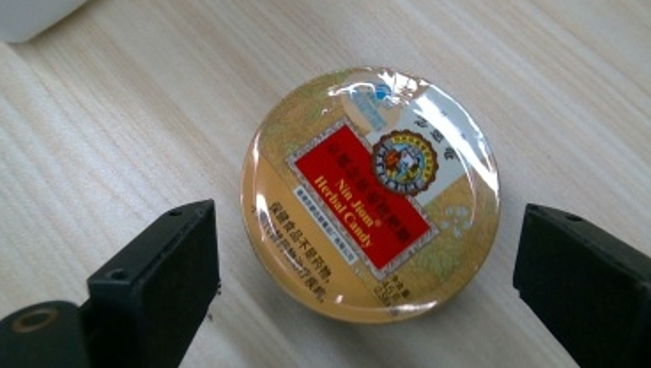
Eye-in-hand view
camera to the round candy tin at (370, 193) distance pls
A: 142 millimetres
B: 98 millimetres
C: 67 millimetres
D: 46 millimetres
B
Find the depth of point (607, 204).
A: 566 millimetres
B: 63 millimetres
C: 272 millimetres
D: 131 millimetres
D
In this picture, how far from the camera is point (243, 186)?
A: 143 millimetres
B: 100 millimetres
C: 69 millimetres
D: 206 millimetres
B
